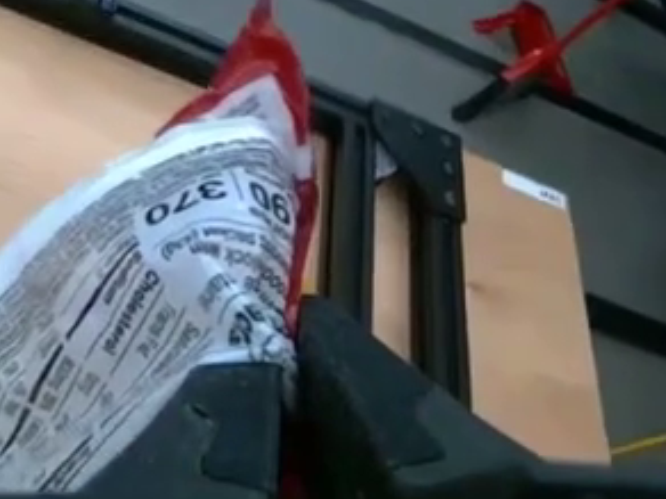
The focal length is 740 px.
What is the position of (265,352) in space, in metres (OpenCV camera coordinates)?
(-0.008, 0.012, 0.086)

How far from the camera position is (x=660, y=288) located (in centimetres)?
209.7

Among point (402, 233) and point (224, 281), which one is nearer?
point (224, 281)

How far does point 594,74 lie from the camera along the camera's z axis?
2.432 metres

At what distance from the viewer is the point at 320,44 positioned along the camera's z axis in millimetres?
1835

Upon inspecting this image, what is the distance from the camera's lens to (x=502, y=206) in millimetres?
476

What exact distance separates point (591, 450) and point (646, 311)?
5.628 feet

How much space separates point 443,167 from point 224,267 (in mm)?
347

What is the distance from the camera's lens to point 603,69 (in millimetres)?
2472

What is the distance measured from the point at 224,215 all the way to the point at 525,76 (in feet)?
6.498

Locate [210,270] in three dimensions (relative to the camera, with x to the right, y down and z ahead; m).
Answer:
(-0.017, 0.003, 0.101)

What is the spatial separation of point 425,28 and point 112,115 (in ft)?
6.091

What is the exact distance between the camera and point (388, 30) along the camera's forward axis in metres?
2.002

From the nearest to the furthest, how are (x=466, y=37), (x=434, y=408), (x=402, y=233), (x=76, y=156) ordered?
(x=434, y=408)
(x=76, y=156)
(x=402, y=233)
(x=466, y=37)

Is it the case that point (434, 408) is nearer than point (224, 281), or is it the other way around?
point (434, 408)

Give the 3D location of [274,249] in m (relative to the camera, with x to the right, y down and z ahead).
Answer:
(-0.008, 0.000, 0.103)

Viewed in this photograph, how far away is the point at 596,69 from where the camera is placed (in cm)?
244.8

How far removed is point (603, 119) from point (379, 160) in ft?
6.861

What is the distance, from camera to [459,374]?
37.5 centimetres

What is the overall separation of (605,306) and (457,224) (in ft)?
5.361

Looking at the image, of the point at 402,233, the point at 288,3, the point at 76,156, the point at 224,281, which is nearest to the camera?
the point at 224,281

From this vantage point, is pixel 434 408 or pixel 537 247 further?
pixel 537 247

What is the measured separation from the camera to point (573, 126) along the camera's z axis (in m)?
2.236
